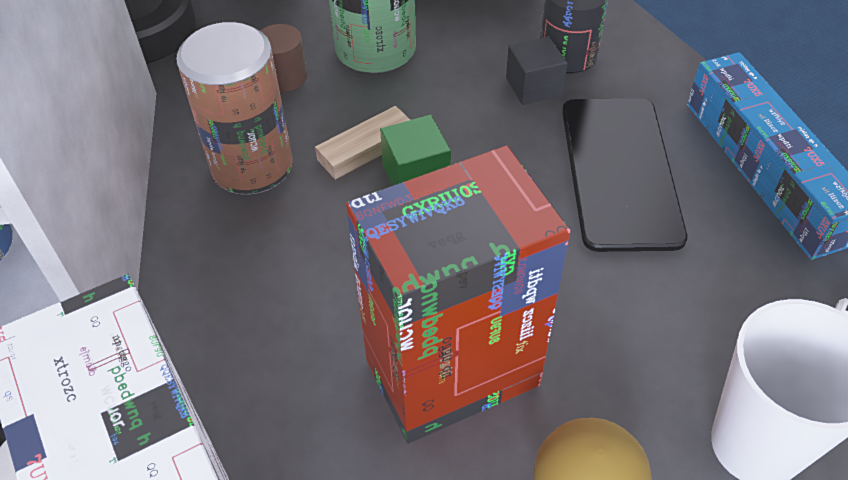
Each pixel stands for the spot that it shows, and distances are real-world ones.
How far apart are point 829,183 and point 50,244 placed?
517 mm

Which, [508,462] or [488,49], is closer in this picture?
[508,462]

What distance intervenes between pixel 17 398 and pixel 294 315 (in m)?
0.286

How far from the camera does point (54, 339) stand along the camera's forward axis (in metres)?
0.339

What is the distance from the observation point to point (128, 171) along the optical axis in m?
0.628

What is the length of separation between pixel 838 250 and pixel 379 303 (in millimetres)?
373

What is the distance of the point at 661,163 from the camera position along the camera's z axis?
677mm

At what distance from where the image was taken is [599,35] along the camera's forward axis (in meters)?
0.733

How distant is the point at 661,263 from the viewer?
24.65 inches

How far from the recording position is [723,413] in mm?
501

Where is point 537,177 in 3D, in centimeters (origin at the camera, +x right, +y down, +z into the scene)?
(9.1, -5.0, 68.1)

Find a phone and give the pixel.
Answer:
(622, 176)

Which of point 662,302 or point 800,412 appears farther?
point 662,302

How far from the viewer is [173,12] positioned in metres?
0.763

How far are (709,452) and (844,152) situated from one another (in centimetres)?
140.0

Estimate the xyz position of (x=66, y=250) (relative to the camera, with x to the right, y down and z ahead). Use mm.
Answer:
(-202, 6, 480)

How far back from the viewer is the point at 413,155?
639 millimetres
